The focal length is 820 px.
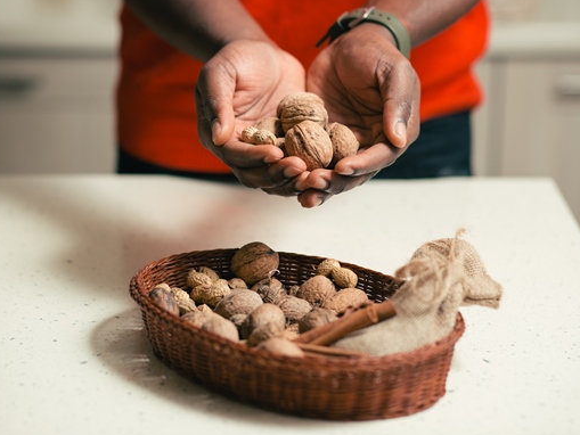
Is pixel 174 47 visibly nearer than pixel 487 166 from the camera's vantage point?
Yes

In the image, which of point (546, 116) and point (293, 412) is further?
point (546, 116)

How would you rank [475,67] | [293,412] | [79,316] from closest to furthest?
[293,412], [79,316], [475,67]

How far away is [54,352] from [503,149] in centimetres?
176

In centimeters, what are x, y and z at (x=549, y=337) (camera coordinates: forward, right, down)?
(93, 29, 13)

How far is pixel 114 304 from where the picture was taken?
1.01 metres

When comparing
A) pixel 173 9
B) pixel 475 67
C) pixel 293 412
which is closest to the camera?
pixel 293 412

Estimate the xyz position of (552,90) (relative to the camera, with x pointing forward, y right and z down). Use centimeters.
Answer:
(229, 73, -35)

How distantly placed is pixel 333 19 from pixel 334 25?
22 cm

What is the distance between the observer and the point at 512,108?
7.59 ft

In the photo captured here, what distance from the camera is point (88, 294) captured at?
105 cm

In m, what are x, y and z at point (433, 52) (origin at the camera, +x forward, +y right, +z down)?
(1.53, 0.27, -0.31)

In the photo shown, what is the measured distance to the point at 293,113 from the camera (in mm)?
1083

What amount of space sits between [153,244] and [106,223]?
13cm

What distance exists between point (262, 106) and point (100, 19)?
4.54ft

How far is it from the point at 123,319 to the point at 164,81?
67 cm

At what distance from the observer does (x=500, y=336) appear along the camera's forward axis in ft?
3.05

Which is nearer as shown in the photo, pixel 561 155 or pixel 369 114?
pixel 369 114

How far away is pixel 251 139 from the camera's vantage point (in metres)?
1.02

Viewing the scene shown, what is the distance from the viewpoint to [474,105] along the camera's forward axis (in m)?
1.61

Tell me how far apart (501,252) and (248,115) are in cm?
42

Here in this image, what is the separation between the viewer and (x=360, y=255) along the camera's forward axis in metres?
1.20

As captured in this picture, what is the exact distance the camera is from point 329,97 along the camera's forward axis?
1.20 m
